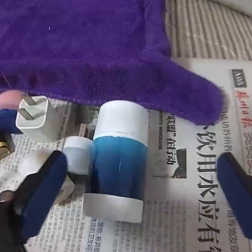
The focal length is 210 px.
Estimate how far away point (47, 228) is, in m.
0.12
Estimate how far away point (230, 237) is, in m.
0.11
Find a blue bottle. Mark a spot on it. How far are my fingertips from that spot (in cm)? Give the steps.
Where the fingertips would meet: at (143, 155), depth ~ 12.9 cm
Blue bottle: at (117, 162), depth ~ 11.5 cm
Ahead = object depth - fingertip depth = 11.5 - 12.9 = -1.4 cm
Right of the fingertips ~ -1.5 cm
Down from the fingertips ~ 0.1 cm
Straight-line distance = sqrt(ahead**2 + right**2 + down**2) = sqrt((-1.4)**2 + (-1.5)**2 + 0.1**2) = 2.1 cm
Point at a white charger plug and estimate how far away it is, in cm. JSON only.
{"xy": [35, 119], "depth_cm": 13.8}
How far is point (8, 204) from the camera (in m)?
0.06
